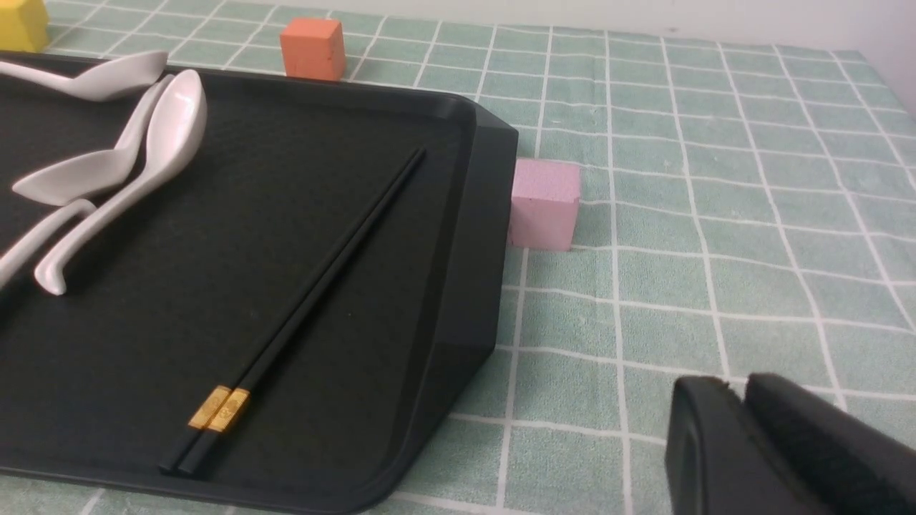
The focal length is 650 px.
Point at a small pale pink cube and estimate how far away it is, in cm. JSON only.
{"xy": [545, 188], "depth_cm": 32.9}
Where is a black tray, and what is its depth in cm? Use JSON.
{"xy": [119, 351], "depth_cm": 28.3}
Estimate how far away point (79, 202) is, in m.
0.329
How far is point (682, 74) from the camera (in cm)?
50.4
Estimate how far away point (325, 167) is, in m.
0.386
